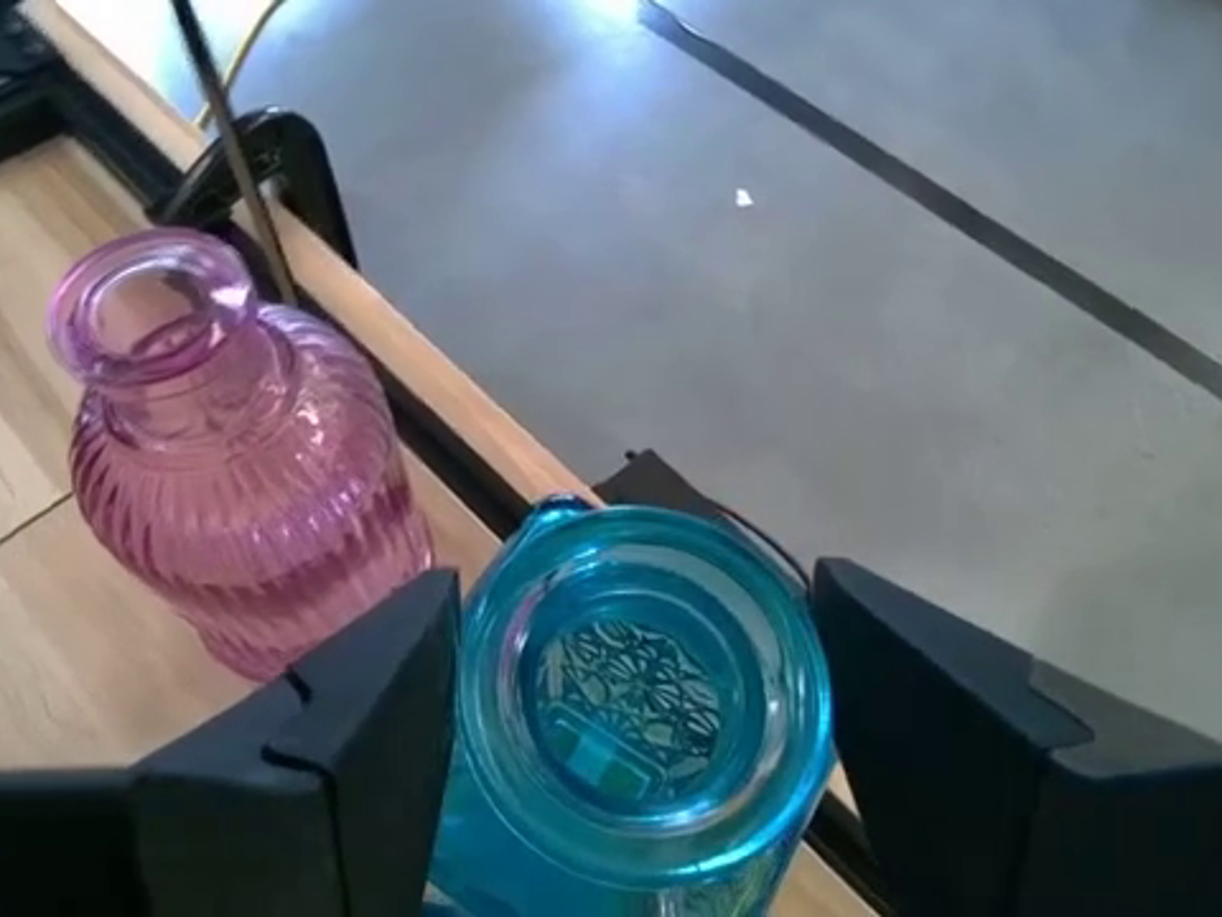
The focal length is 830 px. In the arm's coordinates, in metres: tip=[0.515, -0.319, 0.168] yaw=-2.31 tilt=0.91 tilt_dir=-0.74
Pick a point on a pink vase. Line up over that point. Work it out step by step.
Pink vase: at (235, 462)
Where the gripper would land: (641, 599)
Offset right in the image ≈ -0.068 m
Offset up in the image ≈ 0.033 m
Image right, in the arm's axes = (cos(yaw), sin(yaw)) = (cos(-2.31), sin(-2.31)) = (-0.674, -0.739)
Image up, in the arm's axes = (-sin(yaw), cos(yaw)) = (0.739, -0.674)
Move = offset right × image right + offset up × image up = -0.068 × (-0.674, -0.739) + 0.033 × (0.739, -0.674) = (0.070, 0.028) m
New position = tip + move = (0.515, -0.319) + (0.070, 0.028) = (0.585, -0.291) m
Length of the move = √(0.070² + 0.028²) = 0.075 m
Already lined up (within 0.02 m)? 0.075 ≥ 0.02, so no
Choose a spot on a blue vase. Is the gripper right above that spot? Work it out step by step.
Blue vase: at (642, 717)
Where the gripper would land: (641, 599)
Offset right in the image ≈ -0.001 m
Offset up in the image ≈ -0.016 m
Image right, in the arm's axes = (cos(yaw), sin(yaw)) = (cos(-2.31), sin(-2.31)) = (-0.674, -0.739)
Image up, in the arm's axes = (-sin(yaw), cos(yaw)) = (0.739, -0.674)
Move = offset right × image right + offset up × image up = -0.001 × (-0.674, -0.739) + (-0.016) × (0.739, -0.674) = (-0.011, 0.012) m
New position = tip + move = (0.515, -0.319) + (-0.011, 0.012) = (0.504, -0.307) m
Length of the move = √((-0.011)² + 0.012²) = 0.016 m
Lined up (within 0.02 m)? 0.016 < 0.02, so yes
